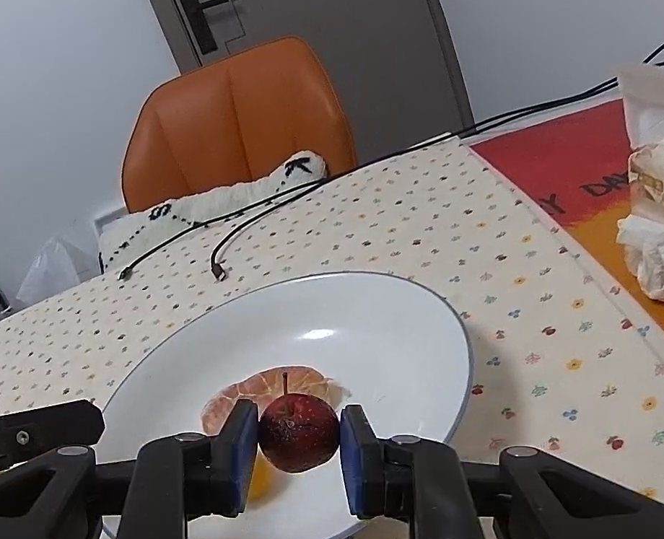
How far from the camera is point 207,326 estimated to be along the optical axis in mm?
344

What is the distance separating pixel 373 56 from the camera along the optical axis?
1718 mm

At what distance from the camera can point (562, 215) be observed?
1.284 feet

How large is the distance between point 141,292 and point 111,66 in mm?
1381

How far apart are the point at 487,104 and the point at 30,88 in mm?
1533

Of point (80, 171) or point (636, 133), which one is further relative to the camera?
point (80, 171)

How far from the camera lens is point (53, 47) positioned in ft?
4.998

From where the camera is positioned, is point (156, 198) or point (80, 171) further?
point (80, 171)

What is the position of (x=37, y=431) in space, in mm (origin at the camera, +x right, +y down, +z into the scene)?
(-105, 58, 166)

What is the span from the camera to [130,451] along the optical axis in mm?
275

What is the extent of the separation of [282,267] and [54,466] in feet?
1.244

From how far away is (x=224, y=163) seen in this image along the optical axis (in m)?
1.014

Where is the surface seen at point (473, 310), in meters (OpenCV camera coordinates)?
(0.087, 0.025, 0.326)

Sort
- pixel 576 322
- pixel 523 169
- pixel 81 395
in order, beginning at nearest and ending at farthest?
pixel 576 322, pixel 81 395, pixel 523 169

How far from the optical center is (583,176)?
43.4 centimetres

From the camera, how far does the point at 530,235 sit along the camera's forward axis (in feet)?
1.218

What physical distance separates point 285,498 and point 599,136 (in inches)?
17.95

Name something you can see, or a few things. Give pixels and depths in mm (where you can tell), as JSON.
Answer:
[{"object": "red fruit", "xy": [299, 431], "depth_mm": 126}, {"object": "peeled citrus", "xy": [266, 392]}]
